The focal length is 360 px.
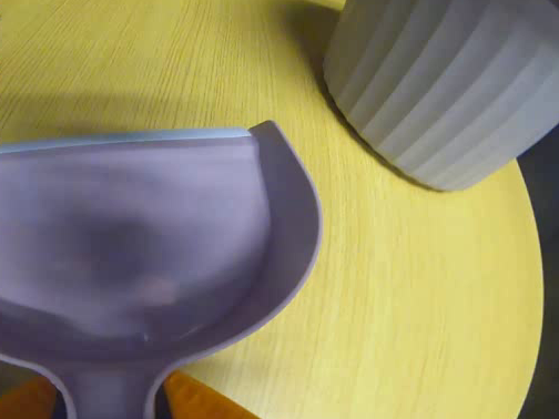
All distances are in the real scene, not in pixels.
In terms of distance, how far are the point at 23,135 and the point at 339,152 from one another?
0.731 ft

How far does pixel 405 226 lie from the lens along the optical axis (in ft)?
0.83

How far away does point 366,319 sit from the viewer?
0.682 ft

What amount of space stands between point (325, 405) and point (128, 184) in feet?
0.57

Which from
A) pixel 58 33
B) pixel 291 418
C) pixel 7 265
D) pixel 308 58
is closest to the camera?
pixel 7 265

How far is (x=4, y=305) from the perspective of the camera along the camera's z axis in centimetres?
11.3

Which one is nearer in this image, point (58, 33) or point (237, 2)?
point (58, 33)

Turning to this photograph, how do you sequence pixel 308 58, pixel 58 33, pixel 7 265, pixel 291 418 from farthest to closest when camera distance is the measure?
pixel 308 58 → pixel 58 33 → pixel 291 418 → pixel 7 265

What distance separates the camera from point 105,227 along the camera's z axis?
0.14 metres

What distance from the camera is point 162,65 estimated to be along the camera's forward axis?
0.815ft

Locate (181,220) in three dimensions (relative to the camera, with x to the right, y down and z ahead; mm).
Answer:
(-45, 5, 157)

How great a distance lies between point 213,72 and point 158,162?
0.14 meters

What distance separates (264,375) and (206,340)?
0.199ft

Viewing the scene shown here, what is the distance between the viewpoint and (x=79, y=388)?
0.290 feet

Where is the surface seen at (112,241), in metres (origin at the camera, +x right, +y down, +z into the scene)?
(-0.073, 0.016, 0.143)

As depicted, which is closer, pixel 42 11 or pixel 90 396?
pixel 90 396

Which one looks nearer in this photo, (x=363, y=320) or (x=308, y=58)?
(x=363, y=320)

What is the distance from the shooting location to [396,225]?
9.86 inches

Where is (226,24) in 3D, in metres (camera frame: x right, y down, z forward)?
(-0.031, -0.202, 0.306)

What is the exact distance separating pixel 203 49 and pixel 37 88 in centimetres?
14.5

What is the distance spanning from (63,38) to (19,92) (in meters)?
0.09

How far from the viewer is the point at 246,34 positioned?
0.31m

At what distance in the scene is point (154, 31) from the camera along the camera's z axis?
0.27 meters
